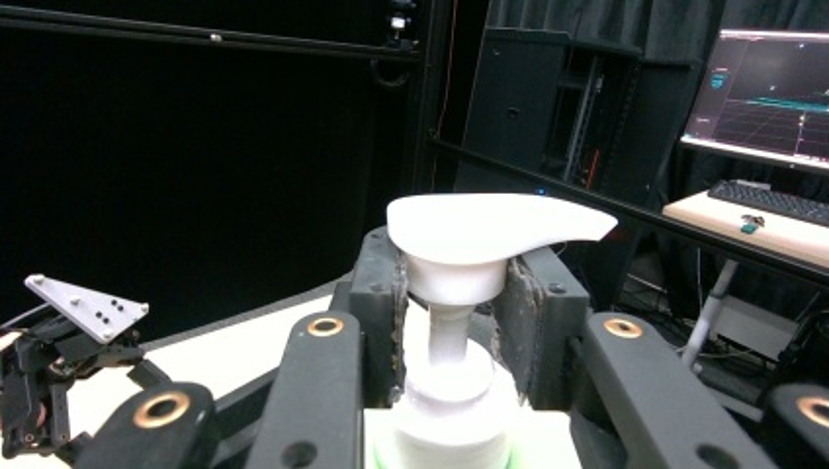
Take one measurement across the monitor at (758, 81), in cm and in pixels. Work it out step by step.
True span ≈ 36.1 cm
Edge pixels: (754, 159), (761, 32)
Apparent span = √((761 − 754)² + (159 − 32)²) = 127 px
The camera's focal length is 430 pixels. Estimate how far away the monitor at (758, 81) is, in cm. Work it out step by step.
Distance from the camera = focal length × true span ÷ apparent span = 430 × 36.1 ÷ 127 = 122.2 cm
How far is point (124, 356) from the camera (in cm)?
40.3
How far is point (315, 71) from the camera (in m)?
1.344
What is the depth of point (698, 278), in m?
1.754
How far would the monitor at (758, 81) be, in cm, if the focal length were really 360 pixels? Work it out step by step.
Distance from the camera = focal length × true span ÷ apparent span = 360 × 36.1 ÷ 127 = 102.3 cm
